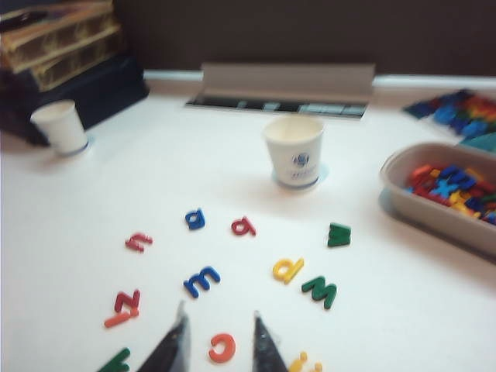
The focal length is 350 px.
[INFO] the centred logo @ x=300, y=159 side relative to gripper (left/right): right
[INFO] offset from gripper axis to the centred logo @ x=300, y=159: 6 centimetres to the right and 11 centimetres down
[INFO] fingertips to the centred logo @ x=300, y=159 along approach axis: 31 centimetres
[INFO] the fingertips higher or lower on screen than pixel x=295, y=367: higher
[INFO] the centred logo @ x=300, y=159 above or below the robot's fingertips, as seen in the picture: above
